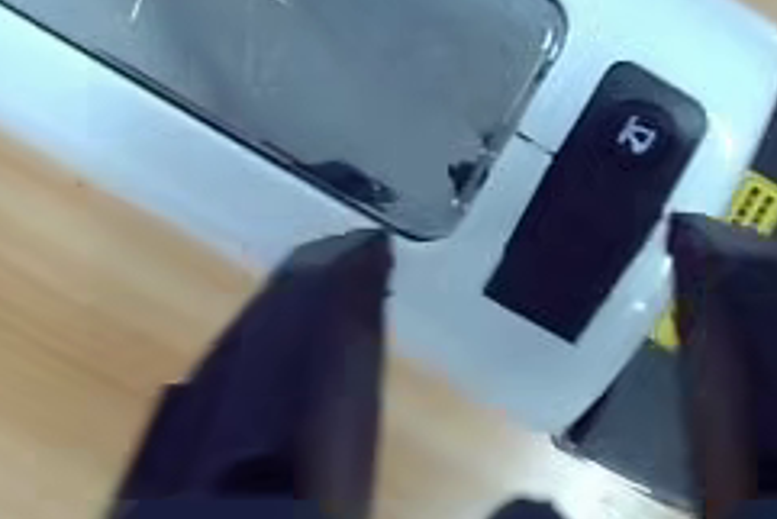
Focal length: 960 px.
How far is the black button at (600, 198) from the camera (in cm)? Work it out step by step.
Real span ≈ 4.7 cm
Edge pixels: (529, 318), (666, 88)
Span in pixels = √((666 − 529)² + (318 − 88)²) = 268 px
Depth = focal length × real span ÷ span in pixels = 960 × 4.7 ÷ 268 = 16.8 cm
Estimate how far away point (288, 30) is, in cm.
16.3
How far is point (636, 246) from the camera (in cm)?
16.7
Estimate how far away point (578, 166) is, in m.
0.165
